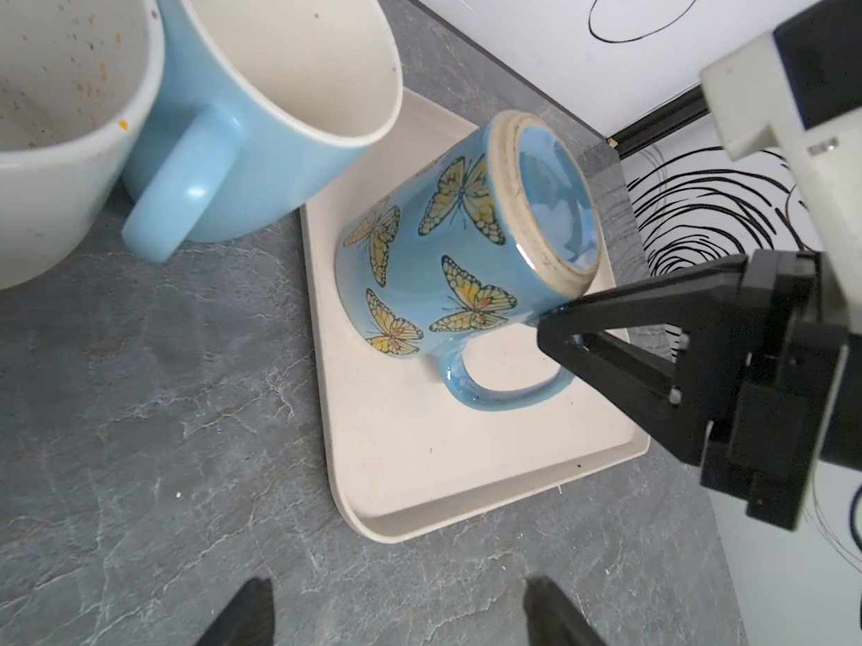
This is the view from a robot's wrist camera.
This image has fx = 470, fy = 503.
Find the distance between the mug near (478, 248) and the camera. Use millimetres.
197 millimetres
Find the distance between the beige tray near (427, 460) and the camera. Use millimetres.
271 millimetres
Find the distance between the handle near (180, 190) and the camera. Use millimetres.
117 millimetres
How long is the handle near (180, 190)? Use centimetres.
4.3 centimetres
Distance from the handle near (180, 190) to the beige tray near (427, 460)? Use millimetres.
198 millimetres
